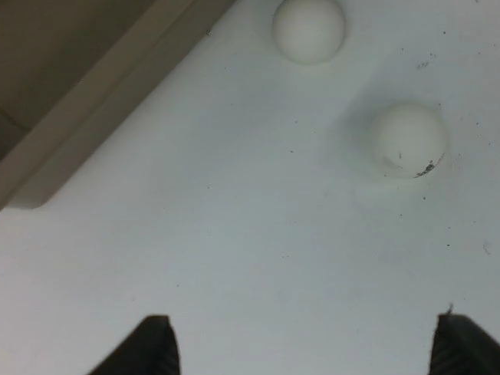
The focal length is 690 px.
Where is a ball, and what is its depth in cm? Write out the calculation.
Location: (307, 21)
Edges: (272, 27), (345, 27)
Size in the image = 345 - 272 = 73 px
True size ~ 4.1 cm
Depth = focal length * true size / size in the image = 690 * 4.1 / 73 = 38.8 cm
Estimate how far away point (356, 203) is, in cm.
38.1
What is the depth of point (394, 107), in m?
0.365
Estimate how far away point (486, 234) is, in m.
0.372
